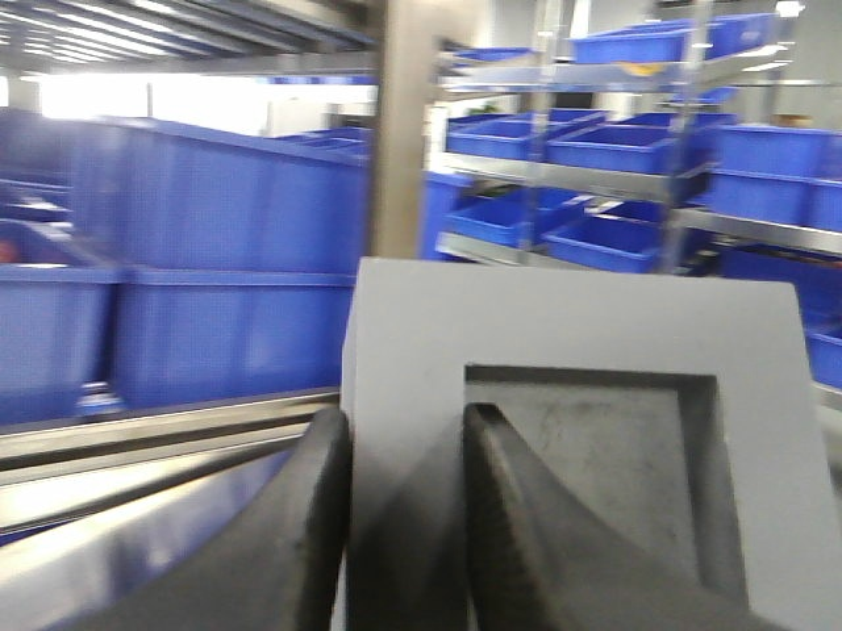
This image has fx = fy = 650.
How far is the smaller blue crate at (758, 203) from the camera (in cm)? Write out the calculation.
Physical span ≈ 15.7 cm
Edges: (757, 220), (761, 175)
Span in the image = √((761 − 757)² + (220 − 175)²) = 45 px
Distance = focal length × physical span / span in the image = 650 × 15.7 / 45 = 226.8 cm
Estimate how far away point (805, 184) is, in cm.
221.1
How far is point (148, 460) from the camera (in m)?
0.672
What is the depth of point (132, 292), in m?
0.727
